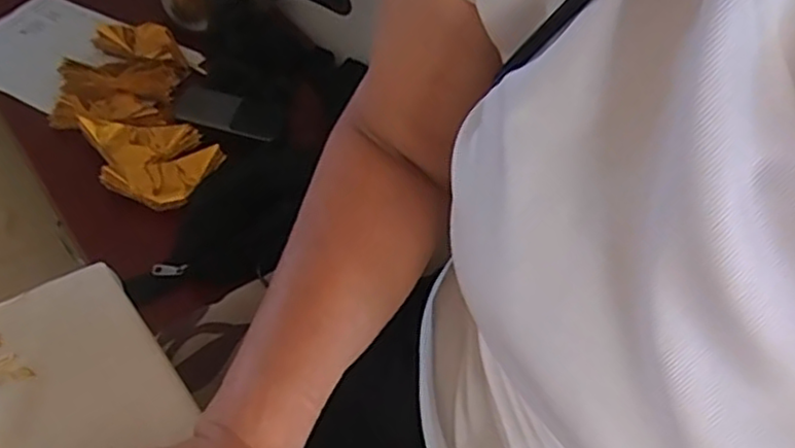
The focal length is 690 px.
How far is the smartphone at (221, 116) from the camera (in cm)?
82.1
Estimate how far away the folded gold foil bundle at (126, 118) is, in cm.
85.5
